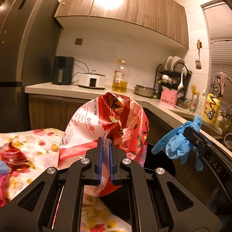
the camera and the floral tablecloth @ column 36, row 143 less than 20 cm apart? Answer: nope
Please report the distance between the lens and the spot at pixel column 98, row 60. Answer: approximately 117.5 cm
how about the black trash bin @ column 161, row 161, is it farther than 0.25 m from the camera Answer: yep
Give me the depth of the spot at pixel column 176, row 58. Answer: approximately 91.1 cm
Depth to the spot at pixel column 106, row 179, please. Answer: approximately 9.7 cm
